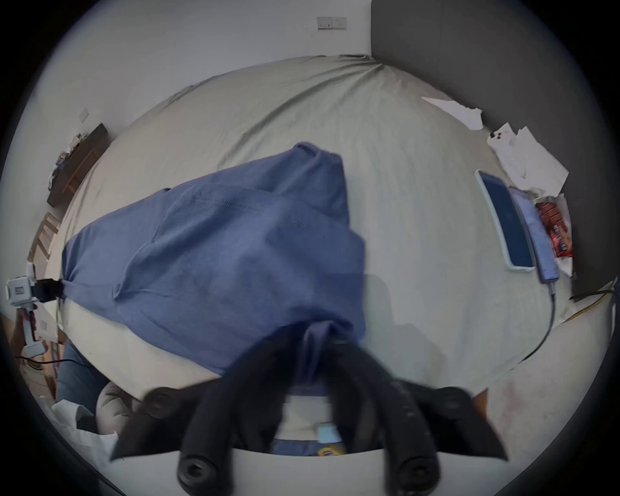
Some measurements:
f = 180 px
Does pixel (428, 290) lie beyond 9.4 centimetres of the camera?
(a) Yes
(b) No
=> a
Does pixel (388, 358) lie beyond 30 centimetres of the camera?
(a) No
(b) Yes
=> a
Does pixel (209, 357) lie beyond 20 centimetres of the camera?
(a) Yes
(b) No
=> b
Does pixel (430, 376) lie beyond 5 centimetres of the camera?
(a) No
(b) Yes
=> b
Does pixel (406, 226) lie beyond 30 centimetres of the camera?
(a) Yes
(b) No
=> b
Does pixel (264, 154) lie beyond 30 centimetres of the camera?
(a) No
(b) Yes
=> a
